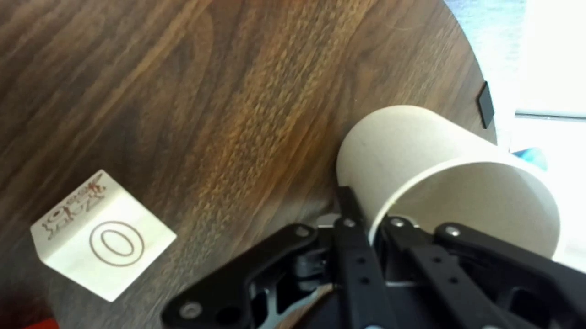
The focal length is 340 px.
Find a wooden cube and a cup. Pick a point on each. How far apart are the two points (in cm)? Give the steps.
Wooden cube: pixel (110, 242), depth ≈ 11.5 cm
Cup: pixel (394, 146), depth ≈ 16.3 cm
Difference in the image plane ≈ 11.7 cm
Depth difference = 16.3 − 11.5 = 4.8 cm
Distance = √(difference in the image plane² + depth difference²) = √(11.7² + 4.8²) = 12.6 cm
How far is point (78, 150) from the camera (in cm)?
12.8
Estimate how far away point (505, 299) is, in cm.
10.6
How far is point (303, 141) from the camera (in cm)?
20.6
